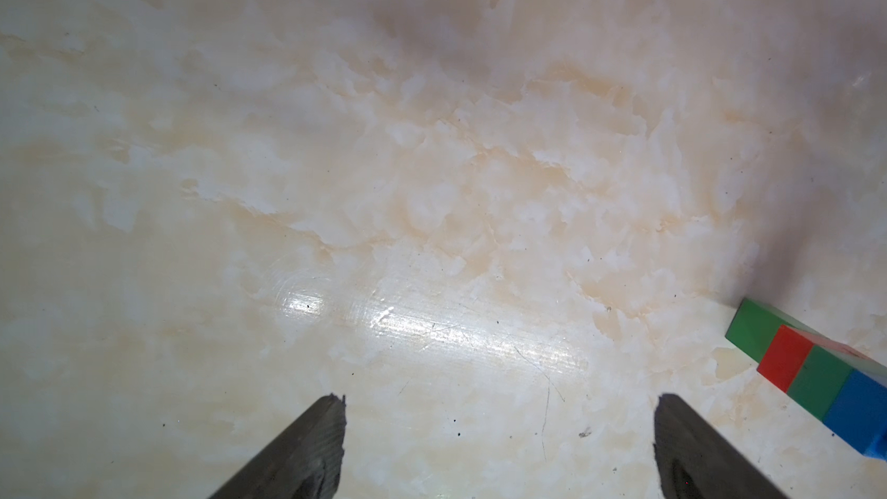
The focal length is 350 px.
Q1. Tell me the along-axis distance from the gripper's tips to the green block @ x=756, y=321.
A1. roughly 121 millimeters

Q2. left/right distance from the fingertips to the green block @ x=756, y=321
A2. right by 177 millimeters

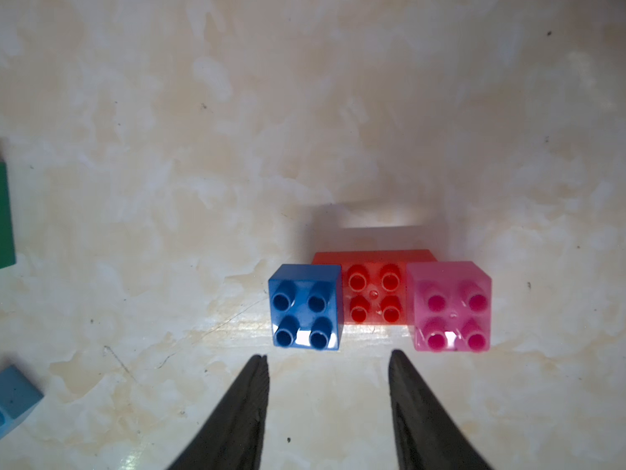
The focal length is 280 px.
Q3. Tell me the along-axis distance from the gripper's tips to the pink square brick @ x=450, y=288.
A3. roughly 32 millimeters

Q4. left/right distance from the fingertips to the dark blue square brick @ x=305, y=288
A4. left by 11 millimeters

